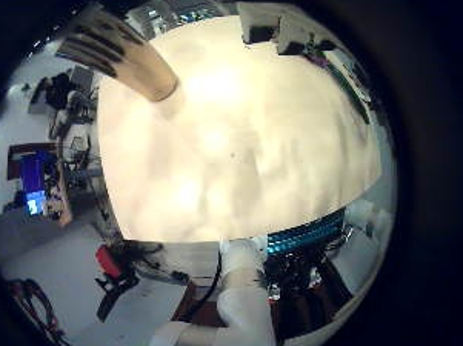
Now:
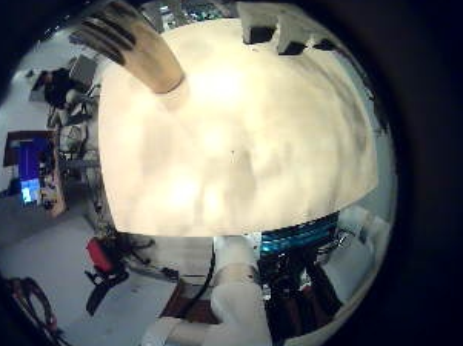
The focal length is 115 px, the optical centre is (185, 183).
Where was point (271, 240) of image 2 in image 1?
[280, 240]
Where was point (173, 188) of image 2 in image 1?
[175, 195]
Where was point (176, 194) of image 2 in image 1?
[178, 201]
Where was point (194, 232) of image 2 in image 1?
[199, 237]
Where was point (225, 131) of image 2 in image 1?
[223, 134]
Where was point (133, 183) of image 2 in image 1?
[136, 192]
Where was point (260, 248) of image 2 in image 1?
[267, 249]
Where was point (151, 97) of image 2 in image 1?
[147, 105]
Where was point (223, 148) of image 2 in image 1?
[223, 152]
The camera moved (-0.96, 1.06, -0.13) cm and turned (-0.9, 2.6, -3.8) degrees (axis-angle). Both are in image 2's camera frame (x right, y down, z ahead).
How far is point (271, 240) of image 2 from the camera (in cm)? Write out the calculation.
In image 1: (280, 240)
Lens distortion: too large to triangulate
Depth by eye ≈ 25.6 cm
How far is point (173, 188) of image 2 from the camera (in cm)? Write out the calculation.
In image 1: (175, 195)
Lens distortion: small
Corrected for the turn = (175, 195) rotated by (0.9, -2.6, 3.8) degrees = (169, 192)
Shift in x = 169 - 173 = -4 px, too small to triangulate
Depth by eye ≈ 30.1 cm
